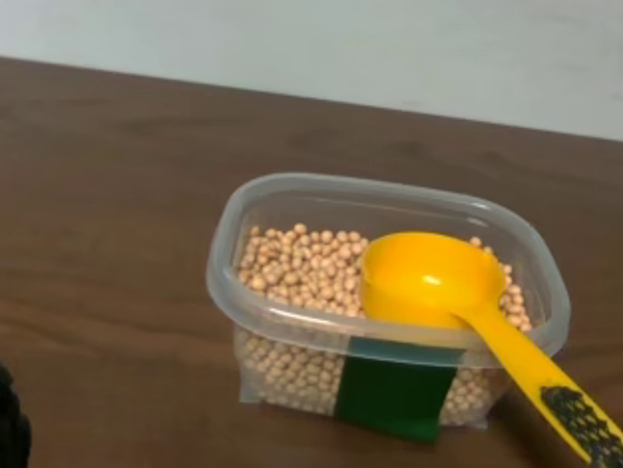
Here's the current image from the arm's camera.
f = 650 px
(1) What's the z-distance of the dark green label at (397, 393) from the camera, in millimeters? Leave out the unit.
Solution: 279
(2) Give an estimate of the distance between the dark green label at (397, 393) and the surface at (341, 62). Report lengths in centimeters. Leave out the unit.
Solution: 38.8
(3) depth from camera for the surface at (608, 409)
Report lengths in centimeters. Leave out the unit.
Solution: 32.5
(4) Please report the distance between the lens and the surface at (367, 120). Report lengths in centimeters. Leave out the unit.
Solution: 58.9
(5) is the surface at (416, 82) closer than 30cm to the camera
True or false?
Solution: false
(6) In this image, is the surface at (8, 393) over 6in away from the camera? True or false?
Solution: false
